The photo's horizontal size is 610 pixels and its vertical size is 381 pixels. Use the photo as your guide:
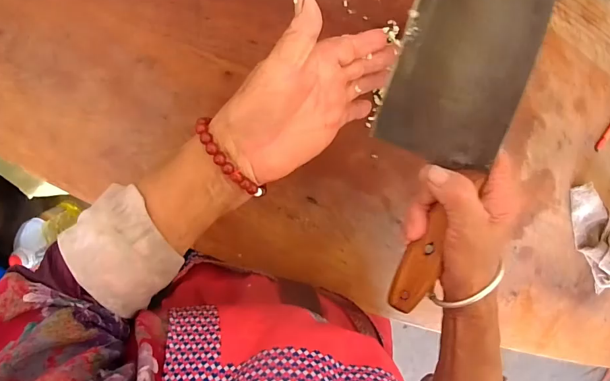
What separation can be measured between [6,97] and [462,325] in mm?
512

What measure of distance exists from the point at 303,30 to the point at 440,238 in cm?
16.7

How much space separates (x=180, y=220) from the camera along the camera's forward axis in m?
0.25

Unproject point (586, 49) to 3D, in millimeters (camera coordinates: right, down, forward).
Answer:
(317, -153, 355)

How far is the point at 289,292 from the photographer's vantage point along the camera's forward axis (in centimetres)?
36.7

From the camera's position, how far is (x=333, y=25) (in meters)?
0.35

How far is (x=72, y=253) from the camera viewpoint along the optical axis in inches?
9.33

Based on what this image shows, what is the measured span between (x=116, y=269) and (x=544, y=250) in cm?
44.8

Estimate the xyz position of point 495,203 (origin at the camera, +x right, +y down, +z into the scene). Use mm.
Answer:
(127, 10, 250)

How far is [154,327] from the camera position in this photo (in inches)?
10.00

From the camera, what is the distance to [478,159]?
26.0cm

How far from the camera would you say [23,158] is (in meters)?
0.39

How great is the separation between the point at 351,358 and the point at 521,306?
1.104ft

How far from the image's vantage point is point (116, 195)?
0.851 ft

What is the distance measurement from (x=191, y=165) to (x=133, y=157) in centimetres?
17.1

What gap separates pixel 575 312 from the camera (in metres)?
0.46

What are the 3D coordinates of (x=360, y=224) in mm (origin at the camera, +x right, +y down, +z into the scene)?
(56, 35, 409)
